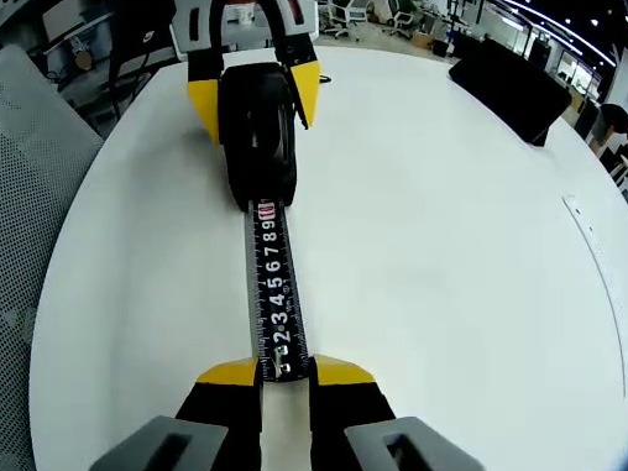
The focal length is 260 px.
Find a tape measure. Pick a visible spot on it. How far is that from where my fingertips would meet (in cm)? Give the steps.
Where the fingertips would meet: pixel (284, 355), depth ≈ 12.5 cm
Tape measure: pixel (277, 324), depth ≈ 11.9 cm
Ahead = object depth - fingertip depth = 11.9 - 12.5 = -0.6 cm
Right of the fingertips ≈ -0.4 cm
Down from the fingertips ≈ -2.0 cm
Straight-line distance = √(ahead² + right² + down²) = √((-0.6)² + (-0.4)² + (-2.0)²) = 2.1 cm
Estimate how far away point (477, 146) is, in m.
0.233
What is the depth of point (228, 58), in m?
0.403
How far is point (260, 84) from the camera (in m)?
0.137
